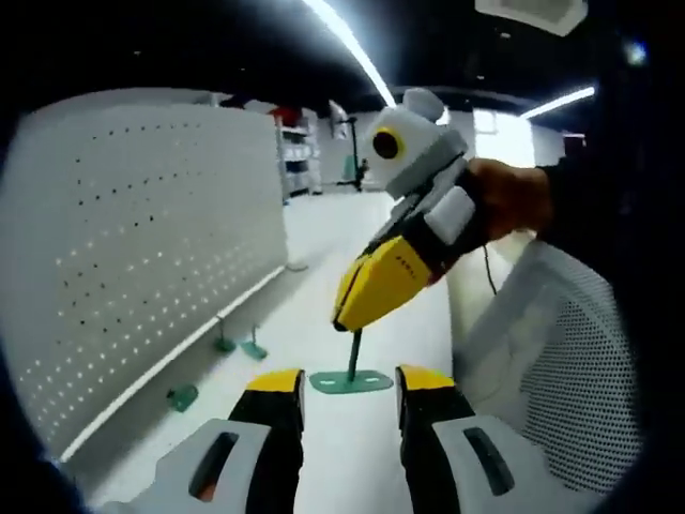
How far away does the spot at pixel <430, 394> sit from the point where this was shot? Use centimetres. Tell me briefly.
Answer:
The distance between the lens and the spot at pixel <430, 394> is 7.4 centimetres.
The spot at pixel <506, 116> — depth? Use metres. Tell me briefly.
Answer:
The depth of the spot at pixel <506, 116> is 3.262 metres.
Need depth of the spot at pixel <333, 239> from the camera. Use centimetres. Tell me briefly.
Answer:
The camera is separated from the spot at pixel <333, 239> by 74.1 centimetres.
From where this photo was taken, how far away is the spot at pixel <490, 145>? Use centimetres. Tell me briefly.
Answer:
The camera sees the spot at pixel <490, 145> at a depth of 375.3 centimetres.
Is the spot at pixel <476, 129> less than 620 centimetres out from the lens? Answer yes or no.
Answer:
Yes.
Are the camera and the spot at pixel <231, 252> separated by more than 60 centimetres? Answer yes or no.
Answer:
No.
